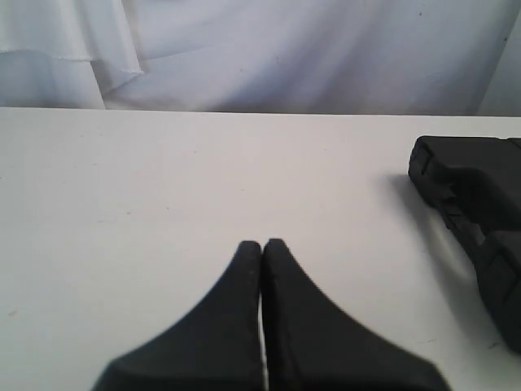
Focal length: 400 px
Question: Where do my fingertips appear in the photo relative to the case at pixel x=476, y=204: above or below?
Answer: Below.

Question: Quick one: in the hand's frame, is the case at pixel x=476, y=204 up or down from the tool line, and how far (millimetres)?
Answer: Down by 98mm.

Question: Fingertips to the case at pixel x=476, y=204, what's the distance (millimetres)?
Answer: Approx. 365mm.

